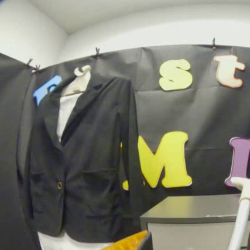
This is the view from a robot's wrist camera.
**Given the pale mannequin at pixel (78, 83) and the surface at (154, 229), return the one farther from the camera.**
The pale mannequin at pixel (78, 83)

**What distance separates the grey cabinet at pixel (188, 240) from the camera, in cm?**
33.3 centimetres

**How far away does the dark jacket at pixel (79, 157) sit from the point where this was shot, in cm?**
58.6 centimetres

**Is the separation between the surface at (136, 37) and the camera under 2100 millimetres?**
Yes

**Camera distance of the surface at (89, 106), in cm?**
65.1 centimetres

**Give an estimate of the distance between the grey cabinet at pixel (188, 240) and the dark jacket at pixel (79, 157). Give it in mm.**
416 millimetres

